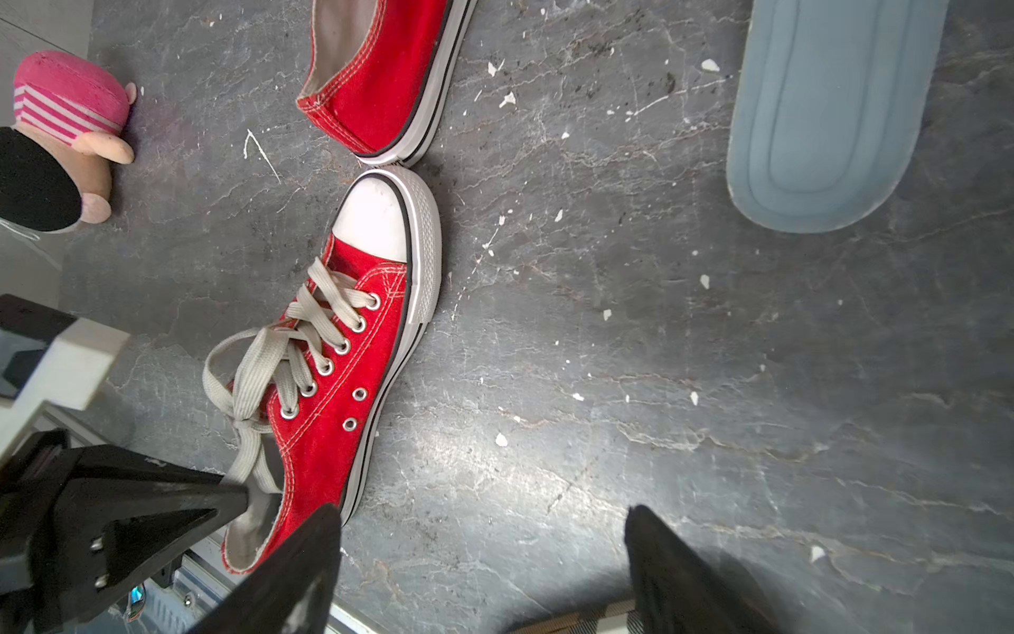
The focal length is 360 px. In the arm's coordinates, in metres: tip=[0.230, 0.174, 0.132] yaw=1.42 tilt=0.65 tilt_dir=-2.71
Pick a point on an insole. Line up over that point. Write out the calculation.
Insole: at (839, 60)
Going straight down, the gripper lands at: (572, 423)
Gap right in the image ≈ 0.127 m
Gap up in the image ≈ 0.168 m
Image right, in the arm's axes = (cos(yaw), sin(yaw)) = (cos(1.42), sin(1.42)) = (0.150, 0.989)
Image up, in the arm's axes = (-sin(yaw), cos(yaw)) = (-0.989, 0.150)
Move = gap right × image right + gap up × image up = 0.127 × (0.150, 0.989) + 0.168 × (-0.989, 0.150) = (-0.147, 0.151) m
Target = tip + move = (0.230, 0.174) + (-0.147, 0.151) = (0.083, 0.325) m
Distance to move = √((-0.147)² + 0.151²) = 0.211 m
Already lined up (within 0.02 m)? 0.211 ≥ 0.02, so no
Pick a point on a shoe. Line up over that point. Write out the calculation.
Shoe: at (322, 364)
Going straight down, the gripper lands at: (572, 423)
Gap right in the image ≈ -0.140 m
Gap up in the image ≈ 0.031 m
Image right, in the arm's axes = (cos(yaw), sin(yaw)) = (cos(1.42), sin(1.42)) = (0.150, 0.989)
Image up, in the arm's axes = (-sin(yaw), cos(yaw)) = (-0.989, 0.150)
Move = gap right × image right + gap up × image up = -0.140 × (0.150, 0.989) + 0.031 × (-0.989, 0.150) = (-0.052, -0.134) m
Target = tip + move = (0.230, 0.174) + (-0.052, -0.134) = (0.178, 0.040) m
Distance to move = √((-0.052)² + (-0.134)²) = 0.144 m
Already lined up (within 0.02 m)? 0.144 ≥ 0.02, so no
